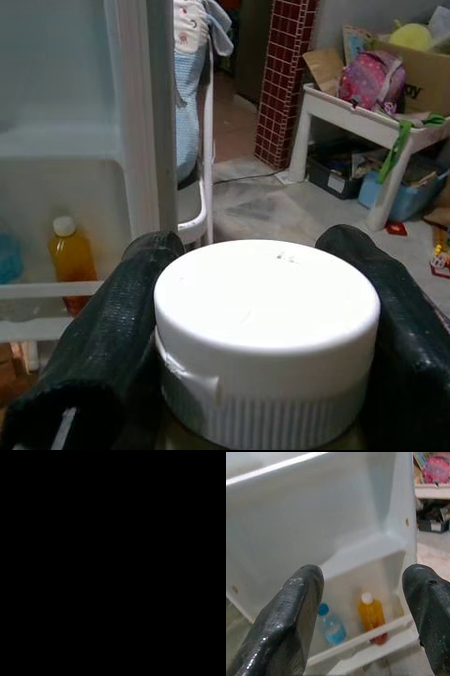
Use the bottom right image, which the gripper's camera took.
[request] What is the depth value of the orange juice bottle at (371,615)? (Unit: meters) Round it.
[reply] approximately 0.52 meters
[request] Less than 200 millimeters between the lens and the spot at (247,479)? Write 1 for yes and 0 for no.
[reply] 0
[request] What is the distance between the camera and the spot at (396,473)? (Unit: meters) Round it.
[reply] approximately 0.31 meters
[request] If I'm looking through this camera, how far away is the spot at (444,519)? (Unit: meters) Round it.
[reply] approximately 1.31 meters
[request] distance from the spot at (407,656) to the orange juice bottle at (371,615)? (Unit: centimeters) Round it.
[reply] approximately 43 centimeters
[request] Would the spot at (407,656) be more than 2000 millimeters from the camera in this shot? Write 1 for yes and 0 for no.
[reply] 0
